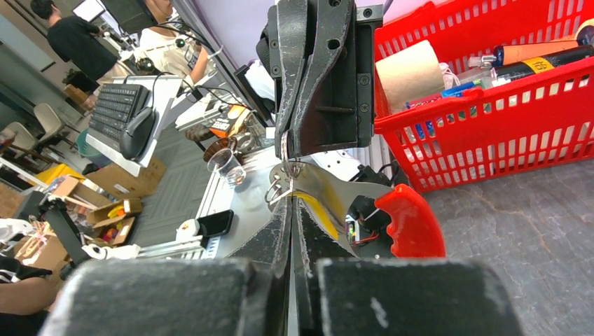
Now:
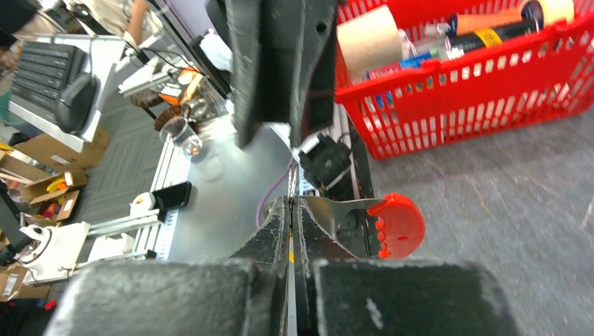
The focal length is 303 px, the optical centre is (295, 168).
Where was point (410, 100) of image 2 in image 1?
[452, 130]
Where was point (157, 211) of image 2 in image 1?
[200, 237]
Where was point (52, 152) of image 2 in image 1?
[115, 182]
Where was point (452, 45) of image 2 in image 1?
[498, 75]
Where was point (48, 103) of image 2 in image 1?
[116, 134]
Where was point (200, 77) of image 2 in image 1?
[247, 112]
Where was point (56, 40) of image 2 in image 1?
[128, 81]
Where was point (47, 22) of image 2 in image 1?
[123, 69]
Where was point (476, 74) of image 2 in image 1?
[525, 102]
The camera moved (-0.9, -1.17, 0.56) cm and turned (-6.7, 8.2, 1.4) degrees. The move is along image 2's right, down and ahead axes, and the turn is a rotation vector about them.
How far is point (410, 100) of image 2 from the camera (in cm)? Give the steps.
In image 1: (452, 130)
Lens distortion: small
Corrected for the turn = (452, 130) rotated by (6.7, -8.2, -1.4) degrees = (402, 94)
Disparity in x = 402 - 410 = -8 px, too small to triangulate
Depth ~ 47.6 cm
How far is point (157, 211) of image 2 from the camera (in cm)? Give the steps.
In image 1: (200, 237)
Lens distortion: small
Corrected for the turn = (200, 237) rotated by (6.7, -8.2, -1.4) degrees = (154, 206)
Disparity in y = 206 - 211 = -5 px, too small to triangulate
Depth ~ 77.6 cm
